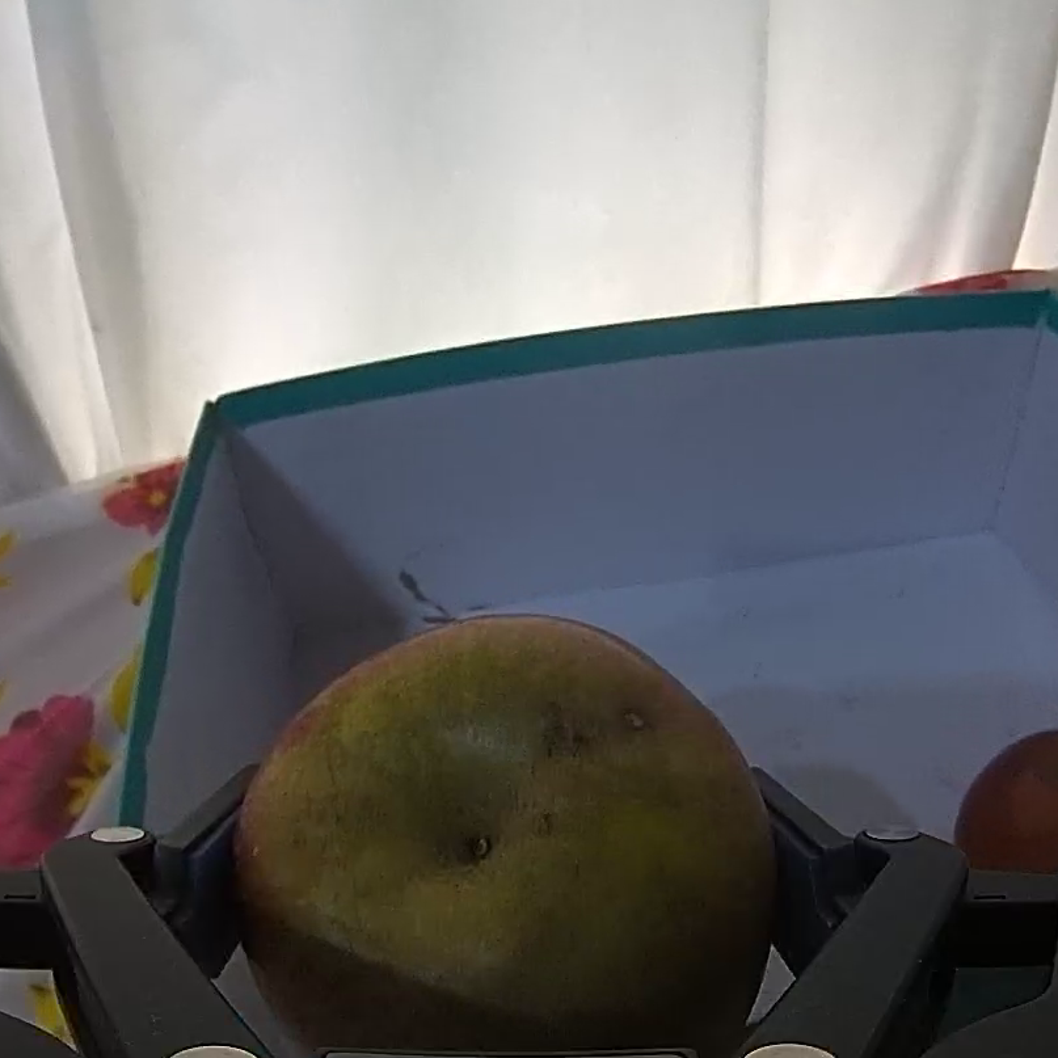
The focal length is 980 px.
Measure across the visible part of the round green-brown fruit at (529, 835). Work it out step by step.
True size ≈ 6.2 cm
Edges: (239, 826), (773, 843)
Size in the image = sqrt((773 - 239)^2 + (843 - 826)^2) = 534 px
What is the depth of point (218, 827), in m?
0.114
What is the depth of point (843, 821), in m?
0.277
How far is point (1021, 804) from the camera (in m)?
0.233
